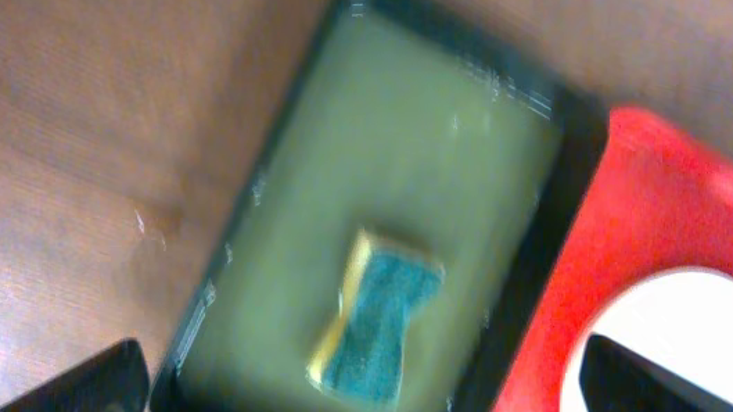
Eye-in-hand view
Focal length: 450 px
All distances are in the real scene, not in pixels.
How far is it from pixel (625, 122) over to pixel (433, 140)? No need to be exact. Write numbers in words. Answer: one hundred forty-five millimetres
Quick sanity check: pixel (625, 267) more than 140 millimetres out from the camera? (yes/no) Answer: yes
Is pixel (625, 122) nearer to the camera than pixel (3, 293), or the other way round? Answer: pixel (3, 293)
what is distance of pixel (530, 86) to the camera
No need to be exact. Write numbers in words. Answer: two hundred ninety-one millimetres
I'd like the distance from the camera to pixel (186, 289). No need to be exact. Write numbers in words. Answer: two hundred seventy millimetres
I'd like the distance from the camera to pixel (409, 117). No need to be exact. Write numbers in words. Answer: two hundred ninety millimetres
